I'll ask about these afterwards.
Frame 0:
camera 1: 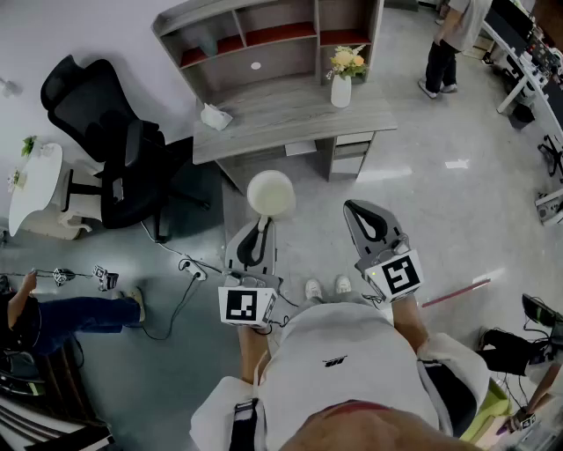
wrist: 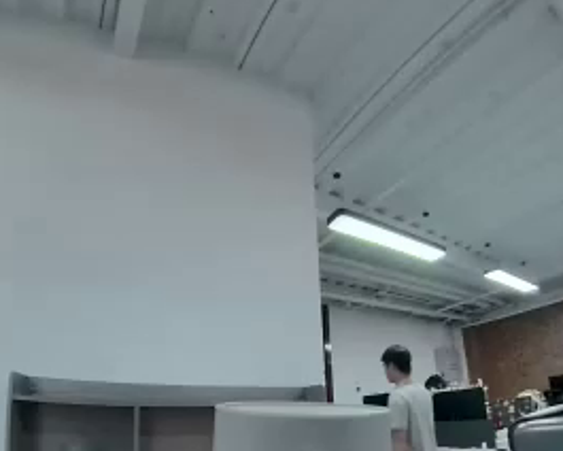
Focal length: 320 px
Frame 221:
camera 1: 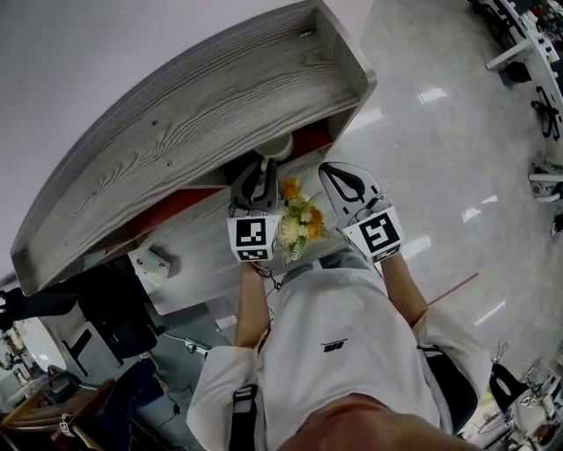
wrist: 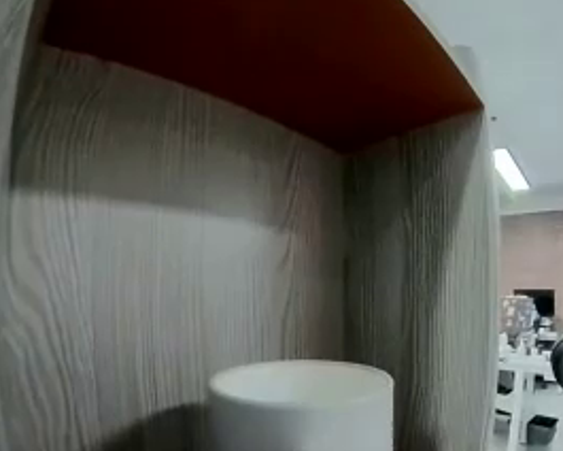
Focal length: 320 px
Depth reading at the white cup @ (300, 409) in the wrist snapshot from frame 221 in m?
0.10 m

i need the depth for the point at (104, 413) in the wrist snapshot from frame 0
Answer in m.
0.71 m

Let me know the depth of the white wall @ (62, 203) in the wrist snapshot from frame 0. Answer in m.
0.95 m

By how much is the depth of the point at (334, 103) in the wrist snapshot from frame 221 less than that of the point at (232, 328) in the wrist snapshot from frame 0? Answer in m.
0.77 m

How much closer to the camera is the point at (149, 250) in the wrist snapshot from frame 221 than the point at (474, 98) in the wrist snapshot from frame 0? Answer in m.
1.62 m

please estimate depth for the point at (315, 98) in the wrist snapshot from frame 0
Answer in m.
1.93 m

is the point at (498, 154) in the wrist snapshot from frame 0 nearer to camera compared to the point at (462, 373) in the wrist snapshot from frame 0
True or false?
true

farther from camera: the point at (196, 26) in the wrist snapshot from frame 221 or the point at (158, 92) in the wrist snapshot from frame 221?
the point at (158, 92) in the wrist snapshot from frame 221

